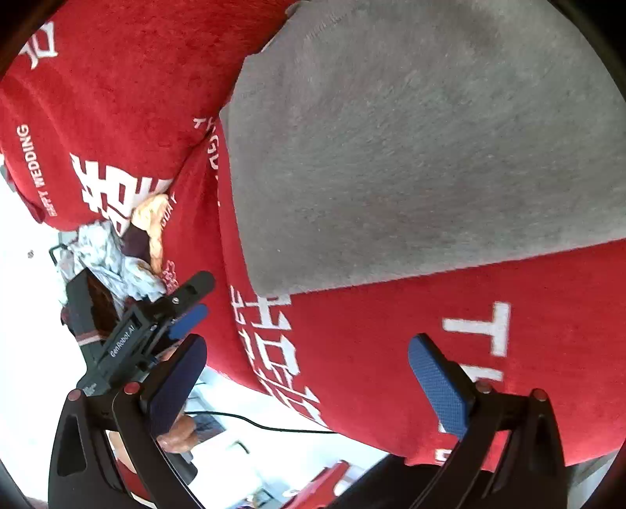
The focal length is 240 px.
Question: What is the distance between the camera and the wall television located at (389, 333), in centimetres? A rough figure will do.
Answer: I don't see the wall television anywhere in the frame.

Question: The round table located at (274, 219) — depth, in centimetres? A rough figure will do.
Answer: I can't answer that: there isn't a round table in the photo.

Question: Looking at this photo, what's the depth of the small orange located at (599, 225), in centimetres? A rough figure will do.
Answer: There isn't a small orange in this view.

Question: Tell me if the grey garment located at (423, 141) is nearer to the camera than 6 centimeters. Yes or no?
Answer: No.

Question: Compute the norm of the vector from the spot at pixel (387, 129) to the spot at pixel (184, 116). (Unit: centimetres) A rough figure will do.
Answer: 36 centimeters.

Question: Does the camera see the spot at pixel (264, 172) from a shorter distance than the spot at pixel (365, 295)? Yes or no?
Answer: No.

